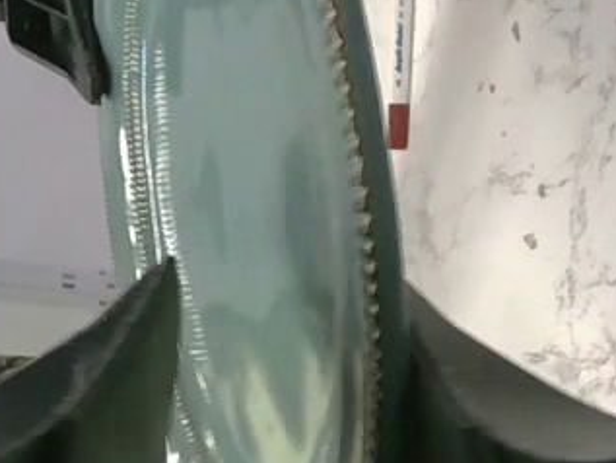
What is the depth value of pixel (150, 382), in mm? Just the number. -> 90
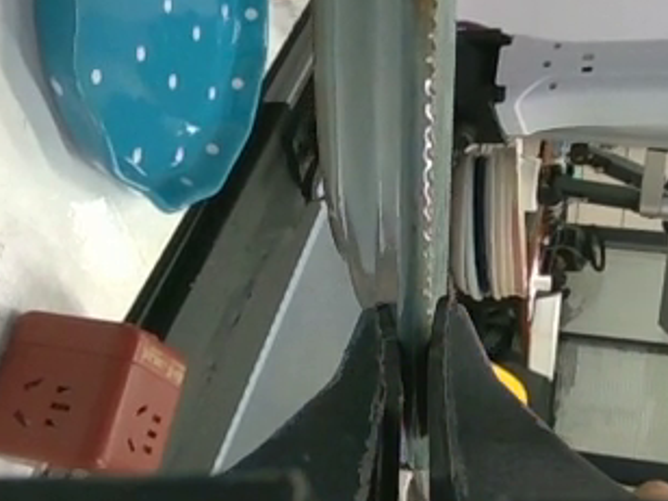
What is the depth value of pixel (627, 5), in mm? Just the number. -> 894
